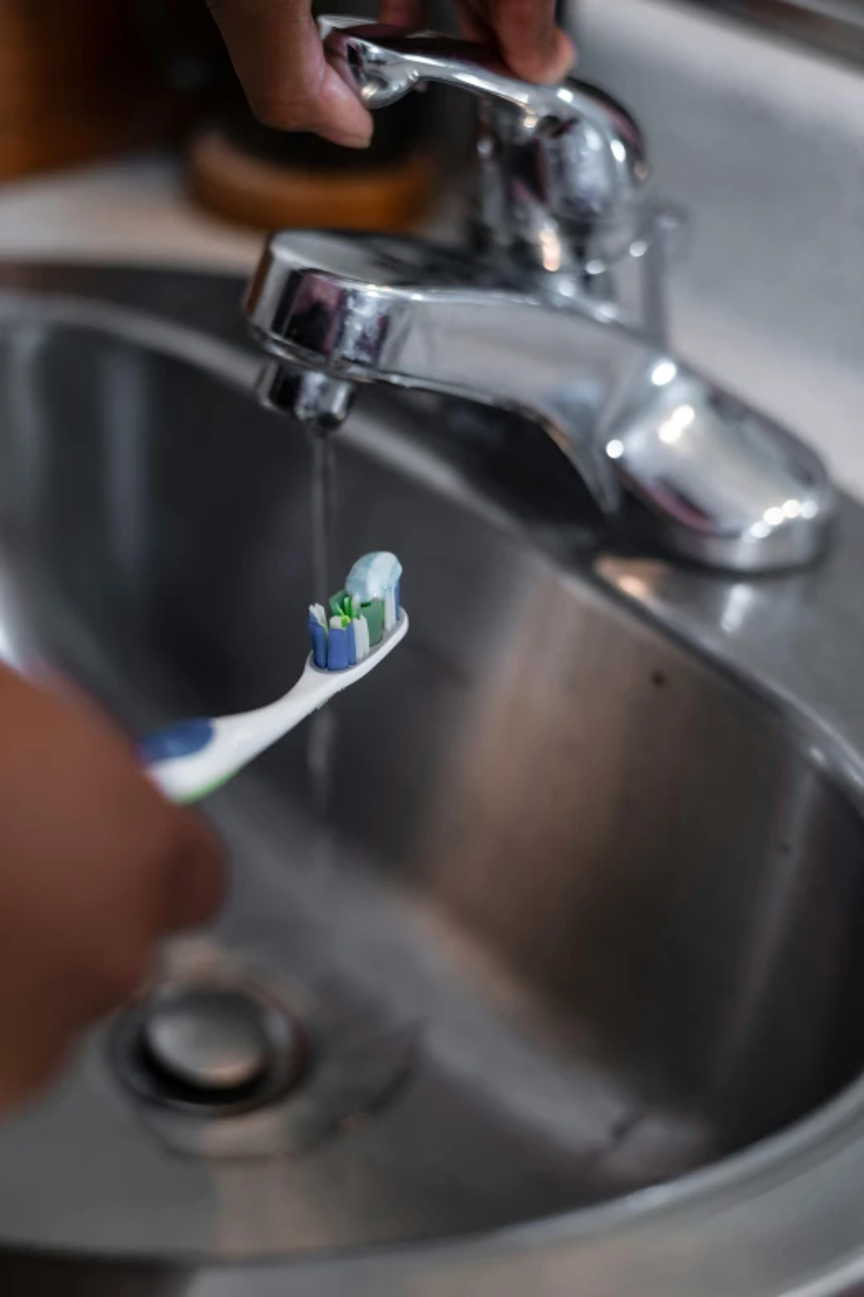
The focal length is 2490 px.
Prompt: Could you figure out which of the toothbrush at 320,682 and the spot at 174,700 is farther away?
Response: The spot at 174,700

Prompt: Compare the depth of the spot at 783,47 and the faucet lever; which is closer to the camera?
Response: The faucet lever

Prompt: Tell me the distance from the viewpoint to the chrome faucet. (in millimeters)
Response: 710 millimetres

